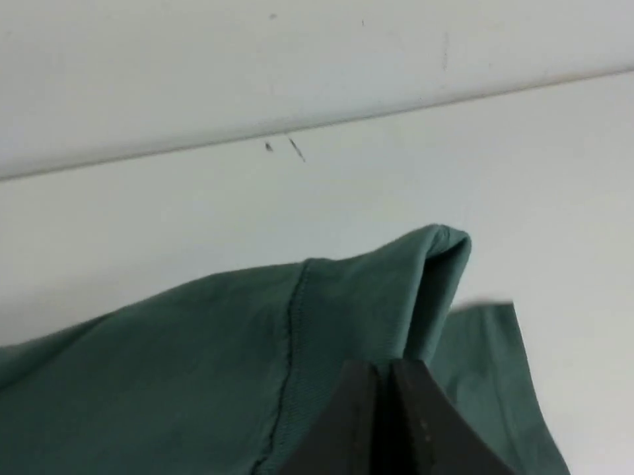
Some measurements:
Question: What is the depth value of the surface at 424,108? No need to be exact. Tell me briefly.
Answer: I'd say 44 cm.

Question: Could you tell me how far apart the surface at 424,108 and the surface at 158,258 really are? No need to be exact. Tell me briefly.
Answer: Around 22 cm, point to point.

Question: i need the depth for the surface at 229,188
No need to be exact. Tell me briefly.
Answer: Around 42 cm.

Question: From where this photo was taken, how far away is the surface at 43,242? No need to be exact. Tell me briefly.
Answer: The depth is 41 cm.

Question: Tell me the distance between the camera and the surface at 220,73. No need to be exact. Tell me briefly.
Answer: 41 cm or so.

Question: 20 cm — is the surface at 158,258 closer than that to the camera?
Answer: No.

